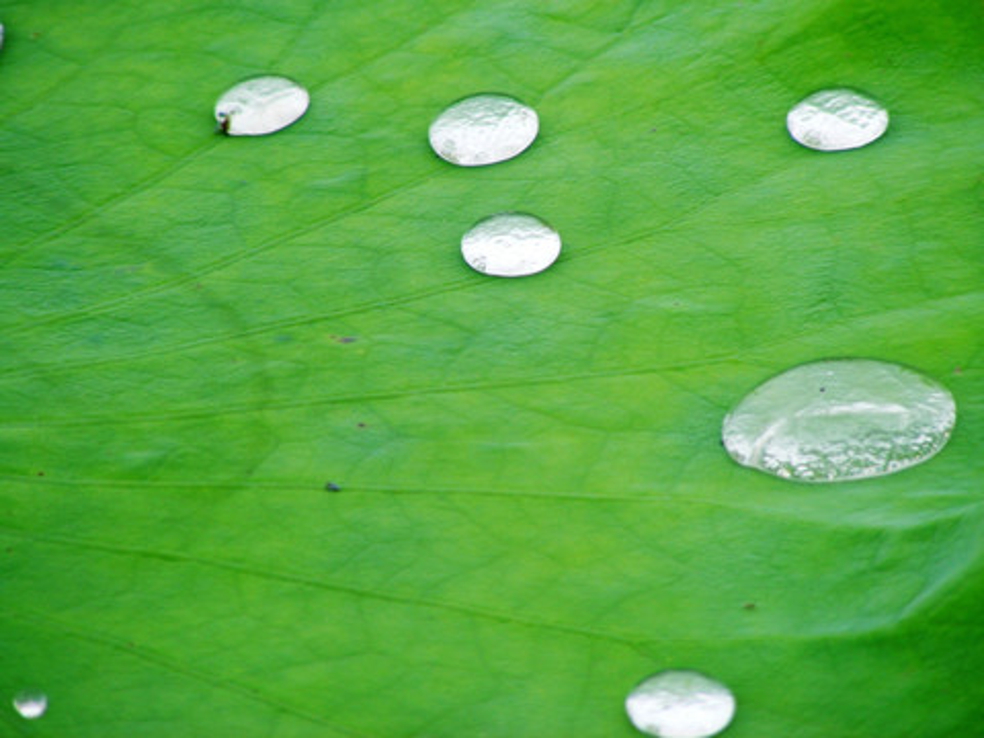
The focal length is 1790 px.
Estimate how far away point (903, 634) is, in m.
0.147
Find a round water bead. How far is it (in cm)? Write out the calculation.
Pixel: (841, 421)
Opposite edges: (722, 433), (956, 411)
Apparent size = sqrt((956 - 722)^2 + (433 - 411)^2) = 235 px
Actual size: about 2.1 cm
Distance from the camera = focal length * actual size / apparent size = 1790 * 2.1 / 235 = 16.0 cm
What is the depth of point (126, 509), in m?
0.162
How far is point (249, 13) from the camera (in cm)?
20.3
